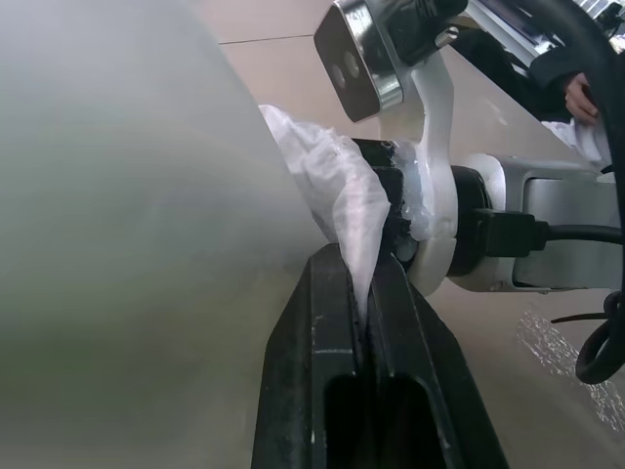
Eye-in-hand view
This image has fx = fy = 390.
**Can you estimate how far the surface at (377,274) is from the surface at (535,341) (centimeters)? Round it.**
21 centimeters

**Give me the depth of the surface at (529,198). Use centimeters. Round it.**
15 centimeters

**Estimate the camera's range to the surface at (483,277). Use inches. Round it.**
6 inches

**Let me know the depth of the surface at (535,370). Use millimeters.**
221 millimeters

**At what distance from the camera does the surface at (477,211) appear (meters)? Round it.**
0.13 meters

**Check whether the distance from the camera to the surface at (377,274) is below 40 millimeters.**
No

